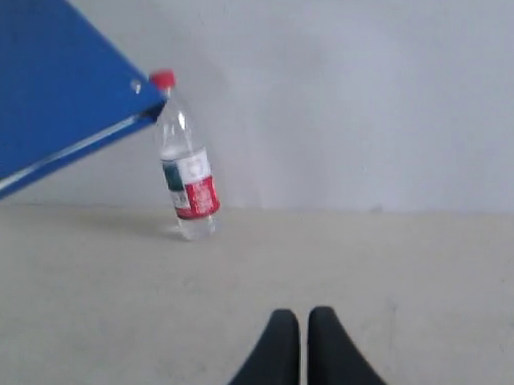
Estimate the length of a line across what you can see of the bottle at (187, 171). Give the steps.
Real span ≈ 23.9 cm
Opposite edges: (162, 70), (204, 236)
Span in pixels = √((204 - 162)² + (236 - 70)²) = 171 px
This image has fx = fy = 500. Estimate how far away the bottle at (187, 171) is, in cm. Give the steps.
Distance = focal length · real span / span in pixels = 500 · 23.9 / 171 = 69.9 cm
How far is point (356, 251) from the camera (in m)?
0.637
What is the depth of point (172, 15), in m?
0.715
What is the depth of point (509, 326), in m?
0.465
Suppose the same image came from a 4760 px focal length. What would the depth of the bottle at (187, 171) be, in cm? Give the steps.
Distance = focal length · real span / span in pixels = 4760 · 23.9 / 171 = 665.3 cm
